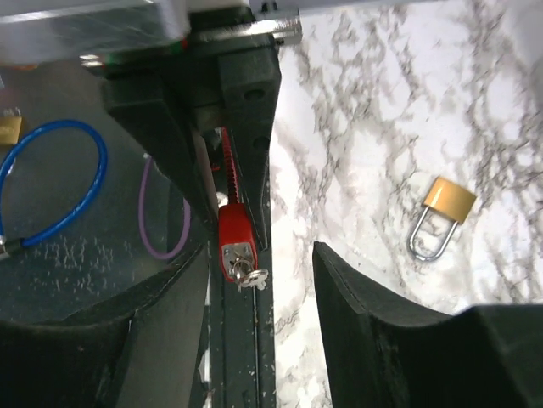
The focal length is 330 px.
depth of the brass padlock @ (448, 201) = 44.1 centimetres
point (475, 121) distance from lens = 48.4 centimetres
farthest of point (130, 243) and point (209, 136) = point (130, 243)
